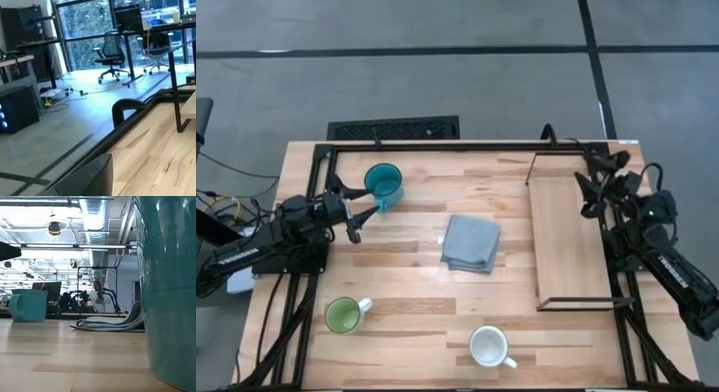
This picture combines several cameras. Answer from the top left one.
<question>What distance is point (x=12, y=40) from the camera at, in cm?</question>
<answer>456.0 centimeters.</answer>
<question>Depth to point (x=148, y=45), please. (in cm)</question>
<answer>480.1 centimeters.</answer>
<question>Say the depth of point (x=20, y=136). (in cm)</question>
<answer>336.5 centimeters.</answer>
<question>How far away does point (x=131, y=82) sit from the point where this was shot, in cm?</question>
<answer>498.5 centimeters.</answer>
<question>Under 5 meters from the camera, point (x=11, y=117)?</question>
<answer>Yes.</answer>
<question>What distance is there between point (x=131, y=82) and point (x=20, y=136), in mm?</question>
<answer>2366 millimeters.</answer>
